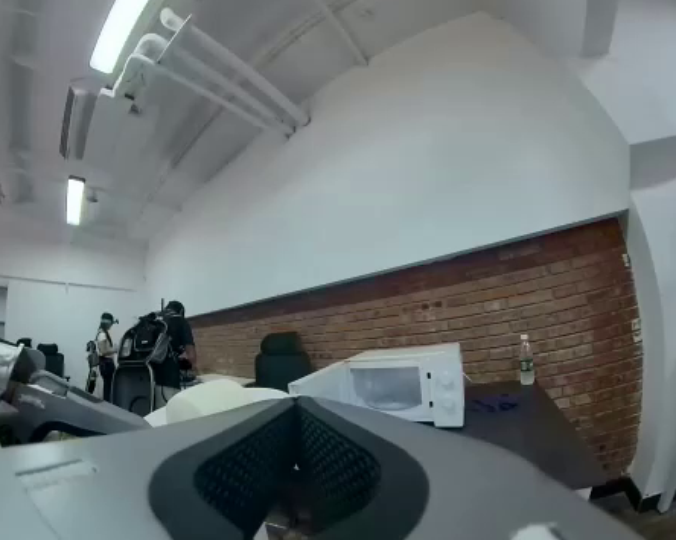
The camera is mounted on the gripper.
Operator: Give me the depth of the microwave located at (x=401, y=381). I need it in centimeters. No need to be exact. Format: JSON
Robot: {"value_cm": 83}
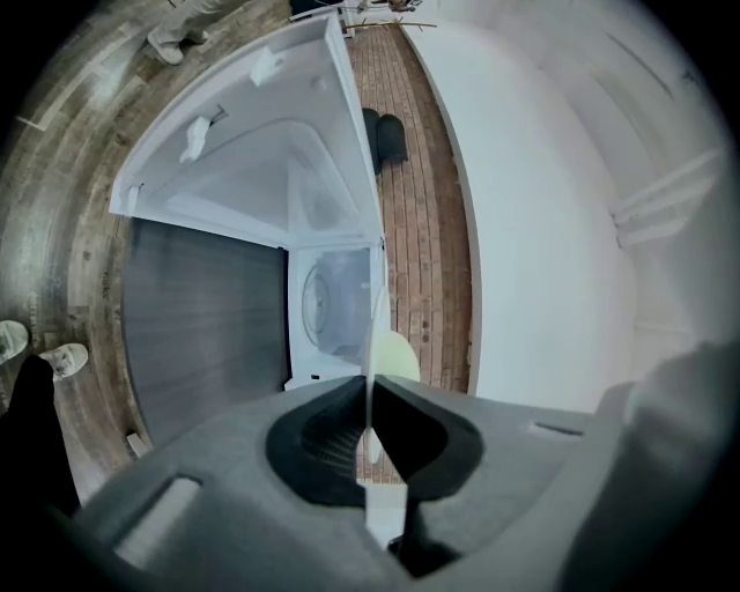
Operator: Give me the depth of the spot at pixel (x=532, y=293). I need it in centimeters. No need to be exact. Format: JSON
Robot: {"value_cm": 66}
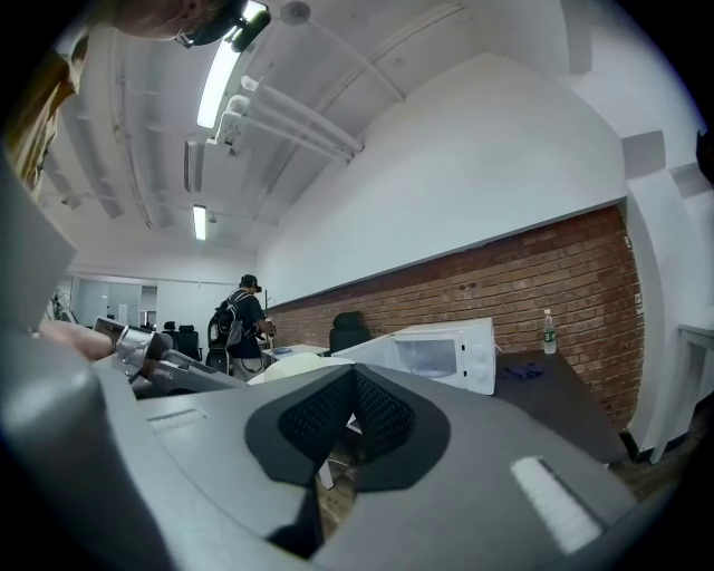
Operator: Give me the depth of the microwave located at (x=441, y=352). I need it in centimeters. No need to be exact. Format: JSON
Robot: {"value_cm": 66}
